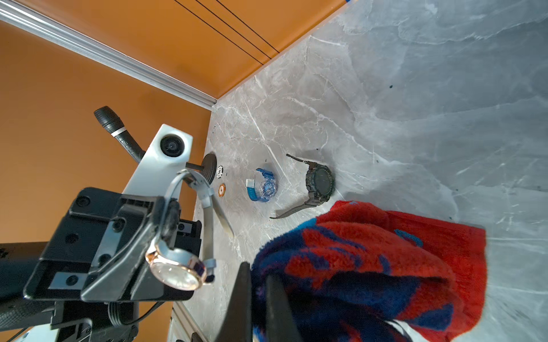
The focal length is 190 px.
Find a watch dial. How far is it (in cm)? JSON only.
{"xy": [322, 179], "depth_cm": 29.6}
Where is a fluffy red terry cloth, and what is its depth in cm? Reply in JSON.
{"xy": [453, 241], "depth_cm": 19.5}
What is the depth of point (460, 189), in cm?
20.2
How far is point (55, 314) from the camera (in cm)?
18.2
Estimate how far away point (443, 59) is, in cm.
23.6
